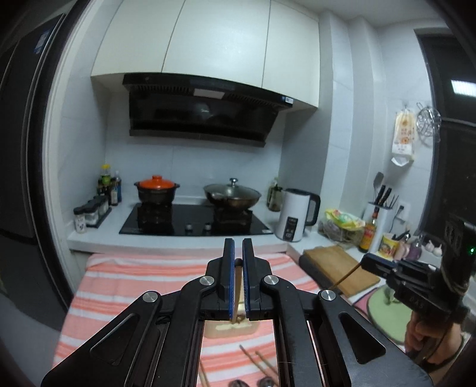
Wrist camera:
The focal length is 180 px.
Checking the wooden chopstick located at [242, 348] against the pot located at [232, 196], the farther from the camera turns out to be the pot.
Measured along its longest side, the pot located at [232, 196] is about 29.8 cm.
